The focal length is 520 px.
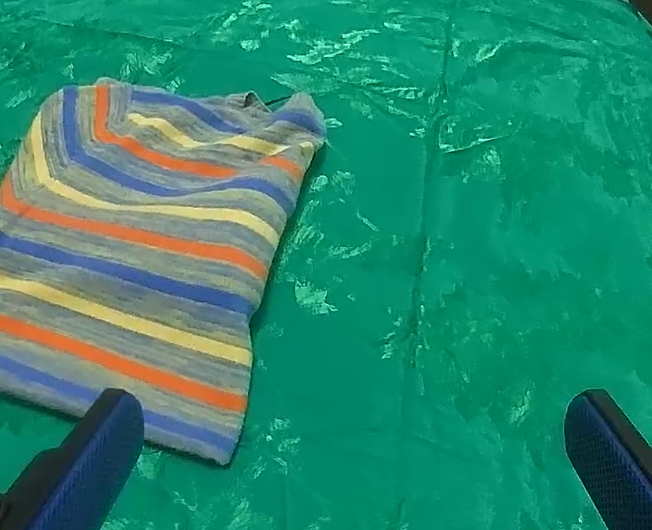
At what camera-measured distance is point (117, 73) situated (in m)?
0.43

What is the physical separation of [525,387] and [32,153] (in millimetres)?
381

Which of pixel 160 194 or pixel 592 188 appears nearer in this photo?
pixel 160 194

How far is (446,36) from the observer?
0.58 metres

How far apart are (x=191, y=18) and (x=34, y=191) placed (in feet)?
0.97

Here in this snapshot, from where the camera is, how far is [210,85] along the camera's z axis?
0.43m

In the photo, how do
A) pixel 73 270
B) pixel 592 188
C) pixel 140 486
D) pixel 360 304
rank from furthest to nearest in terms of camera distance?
pixel 592 188 → pixel 360 304 → pixel 73 270 → pixel 140 486

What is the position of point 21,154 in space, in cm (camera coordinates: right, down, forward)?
(-22.7, -8.0, 33.1)

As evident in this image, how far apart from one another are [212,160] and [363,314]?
14.9 centimetres

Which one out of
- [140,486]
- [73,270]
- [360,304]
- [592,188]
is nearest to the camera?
[140,486]

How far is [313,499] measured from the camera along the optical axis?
0.25m

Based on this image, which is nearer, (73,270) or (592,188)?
(73,270)

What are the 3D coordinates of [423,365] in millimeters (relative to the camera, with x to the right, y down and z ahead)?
(59, 62, 310)

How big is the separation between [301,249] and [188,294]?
0.09m

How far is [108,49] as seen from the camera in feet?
1.47

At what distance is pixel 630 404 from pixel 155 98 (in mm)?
426

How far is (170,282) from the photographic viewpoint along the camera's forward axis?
28.7 cm

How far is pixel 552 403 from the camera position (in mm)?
307

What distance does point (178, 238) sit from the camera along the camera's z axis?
30.3cm

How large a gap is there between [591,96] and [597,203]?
0.22m

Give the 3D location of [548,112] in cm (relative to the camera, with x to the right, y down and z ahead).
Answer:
(24.1, -16.5, 51.1)

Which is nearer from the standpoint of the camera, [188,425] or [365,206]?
[188,425]

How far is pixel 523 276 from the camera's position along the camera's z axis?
36.5 centimetres
